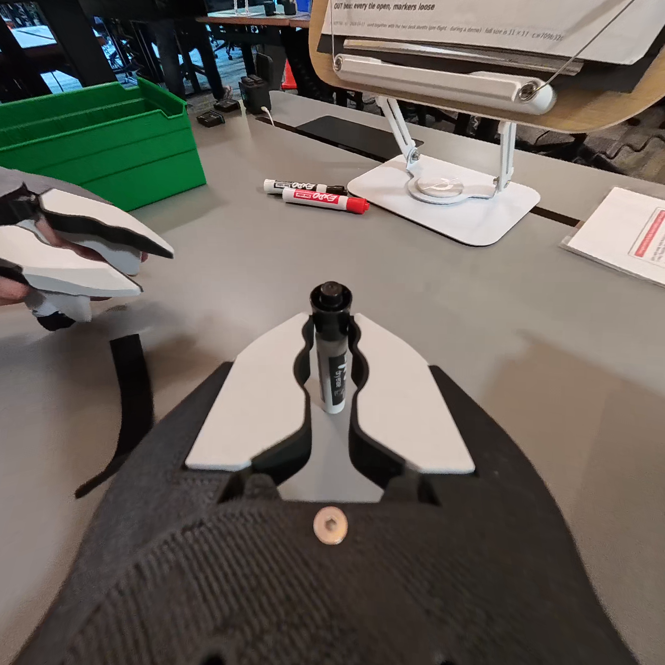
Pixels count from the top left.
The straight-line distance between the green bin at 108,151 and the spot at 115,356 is 0.285 metres.
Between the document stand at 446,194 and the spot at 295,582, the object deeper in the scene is the document stand at 446,194.
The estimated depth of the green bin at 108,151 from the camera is 0.342 metres.
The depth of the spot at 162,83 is 3.408 metres.
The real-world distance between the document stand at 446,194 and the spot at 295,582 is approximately 0.425 metres.
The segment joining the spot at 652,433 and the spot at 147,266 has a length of 0.475 metres.
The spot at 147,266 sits 0.324 metres from the camera.
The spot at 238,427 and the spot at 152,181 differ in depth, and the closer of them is the spot at 238,427.
